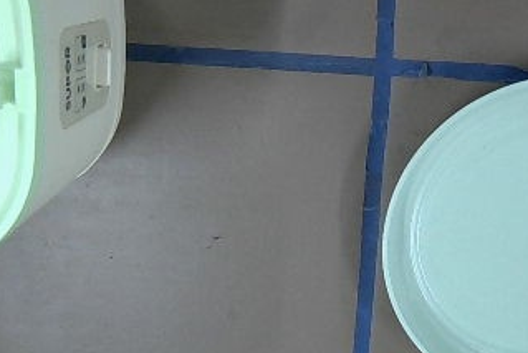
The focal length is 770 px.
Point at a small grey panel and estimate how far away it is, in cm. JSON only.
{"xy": [81, 73], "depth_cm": 33.7}
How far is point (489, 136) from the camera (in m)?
0.43
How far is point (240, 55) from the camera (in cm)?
43.6
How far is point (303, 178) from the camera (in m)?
0.46
